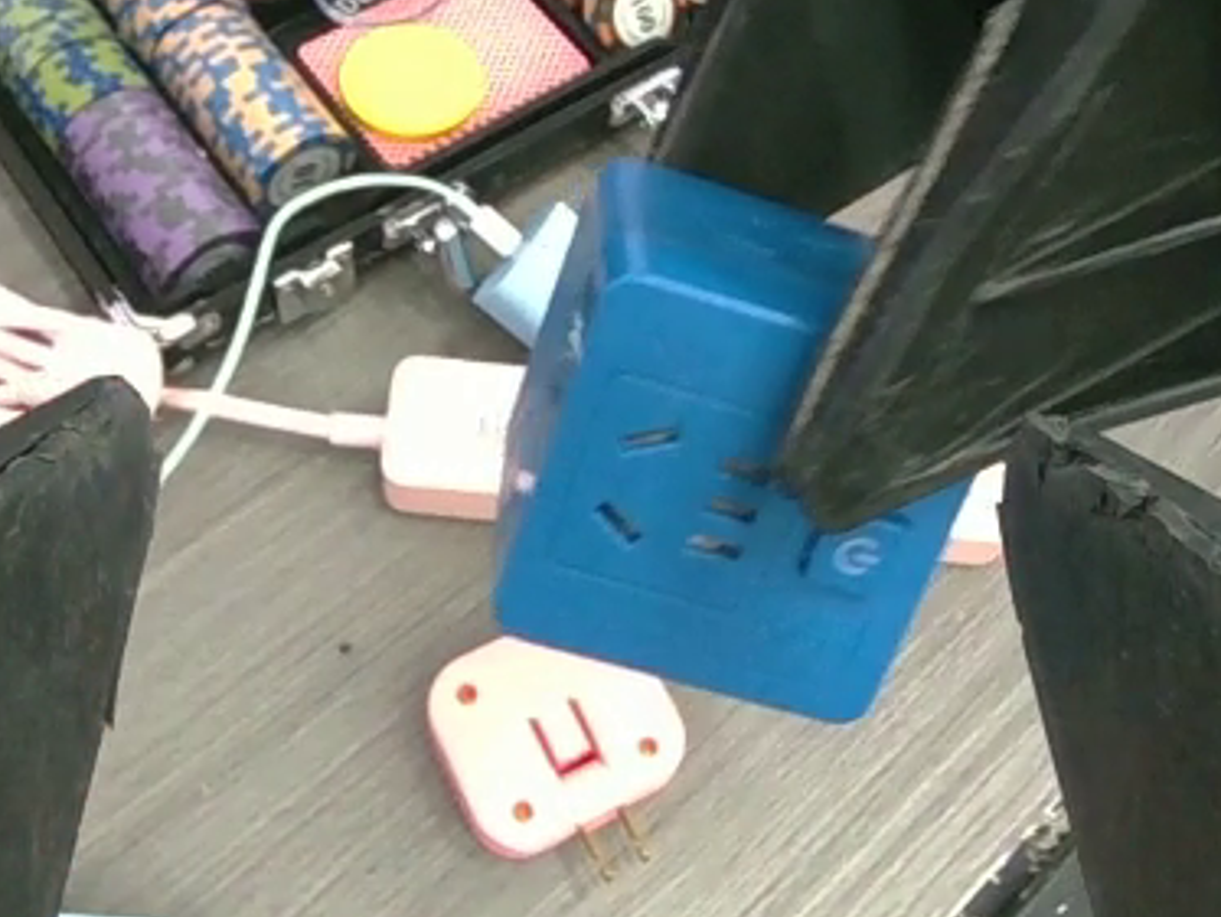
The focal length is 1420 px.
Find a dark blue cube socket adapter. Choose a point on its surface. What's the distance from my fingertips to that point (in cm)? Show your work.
Where the fingertips would meet: at (576, 426), depth ≈ 14.9 cm
Dark blue cube socket adapter: at (670, 575), depth ≈ 20.0 cm
Forward = object depth − fingertip depth = 20.0 − 14.9 = 5.1 cm
Right of the fingertips ≈ 1.2 cm
Down from the fingertips ≈ 2.8 cm
Straight-line distance = √(forward² + right² + down²) = √(5.1² + 1.2² + 2.8²) = 5.9 cm
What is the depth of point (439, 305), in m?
0.487
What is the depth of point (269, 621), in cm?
42.0
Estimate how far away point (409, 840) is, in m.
0.394
